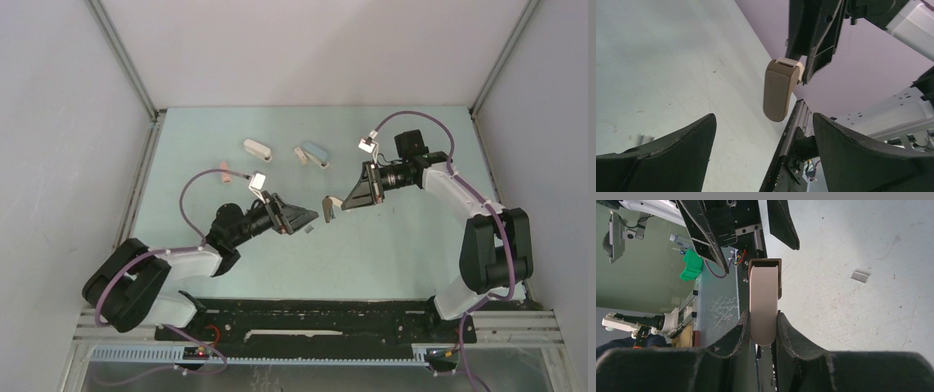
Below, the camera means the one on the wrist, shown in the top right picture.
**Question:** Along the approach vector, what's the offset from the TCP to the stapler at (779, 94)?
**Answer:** The stapler at (779, 94) lies ahead of the gripper tips, along the gripper axis, by 0.027 m.

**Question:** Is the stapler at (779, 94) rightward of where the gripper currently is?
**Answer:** yes

